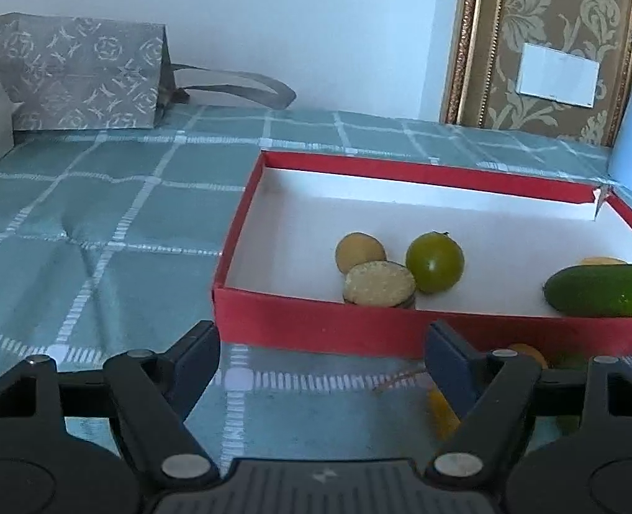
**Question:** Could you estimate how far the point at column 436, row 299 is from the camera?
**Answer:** The depth at the point at column 436, row 299 is 11 inches.

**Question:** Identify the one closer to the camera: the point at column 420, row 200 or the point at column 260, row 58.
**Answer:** Between the point at column 420, row 200 and the point at column 260, row 58, the lens is nearest to the point at column 420, row 200.

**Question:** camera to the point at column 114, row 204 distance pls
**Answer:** The range from the camera to the point at column 114, row 204 is 13 inches.

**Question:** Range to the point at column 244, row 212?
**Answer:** The estimated depth of the point at column 244, row 212 from the camera is 11 inches.

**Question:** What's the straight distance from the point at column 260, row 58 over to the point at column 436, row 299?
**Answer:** The estimated distance from the point at column 436, row 299 to the point at column 260, row 58 is 24 inches.

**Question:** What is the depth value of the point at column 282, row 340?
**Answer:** Relative to the camera, the point at column 282, row 340 sits at a depth of 9 inches.

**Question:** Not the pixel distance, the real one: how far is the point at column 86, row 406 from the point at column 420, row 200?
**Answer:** From the point at column 86, row 406 to the point at column 420, row 200 it is 13 inches.

